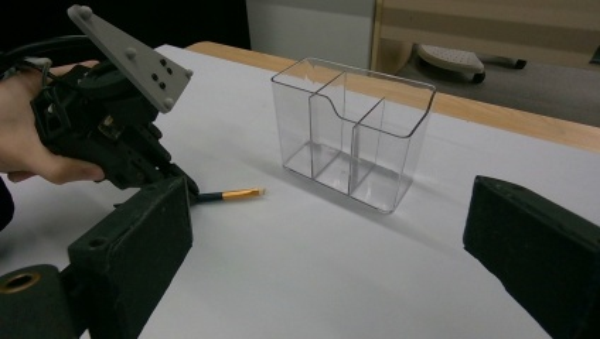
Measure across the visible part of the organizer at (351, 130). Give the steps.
Real size ≈ 11.2 cm
Edges: (327, 186), (358, 68)
Apparent size = √((358 − 327)² + (186 − 68)²) = 122 px
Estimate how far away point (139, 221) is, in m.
0.066
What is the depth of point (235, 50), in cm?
66.5
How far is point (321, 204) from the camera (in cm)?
28.9
